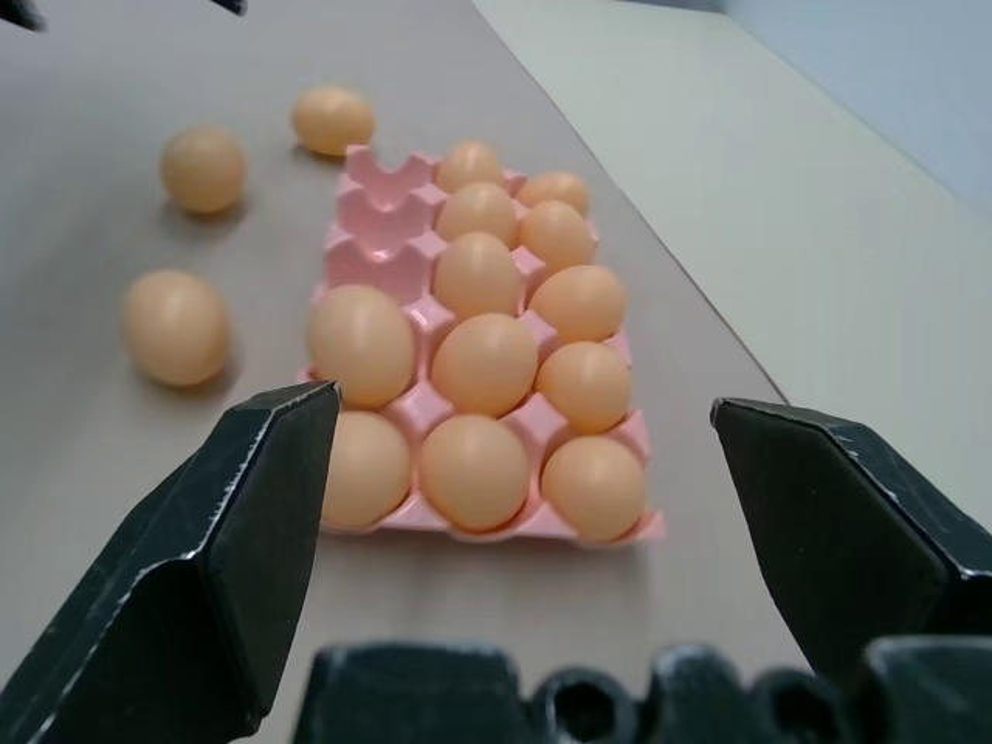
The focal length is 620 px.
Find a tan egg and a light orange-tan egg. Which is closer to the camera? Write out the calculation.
Tan egg: pixel (174, 316), depth ≈ 22.9 cm
Light orange-tan egg: pixel (473, 461), depth ≈ 20.4 cm
Depths: 20.4 < 22.9
Closer: light orange-tan egg
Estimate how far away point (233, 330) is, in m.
0.271
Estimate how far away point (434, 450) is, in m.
0.209
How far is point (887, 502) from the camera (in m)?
0.064
